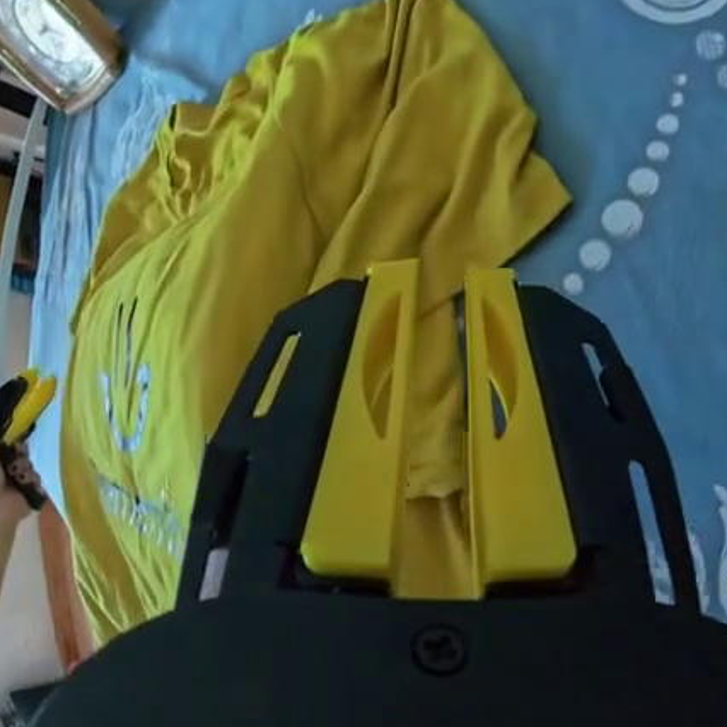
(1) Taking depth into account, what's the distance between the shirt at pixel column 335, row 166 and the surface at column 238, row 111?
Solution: 9.9 inches
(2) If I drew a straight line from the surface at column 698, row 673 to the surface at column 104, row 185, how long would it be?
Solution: 47.6 inches
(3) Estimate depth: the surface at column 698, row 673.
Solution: 1.7 inches
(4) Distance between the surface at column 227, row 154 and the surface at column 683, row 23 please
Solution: 20.8 inches
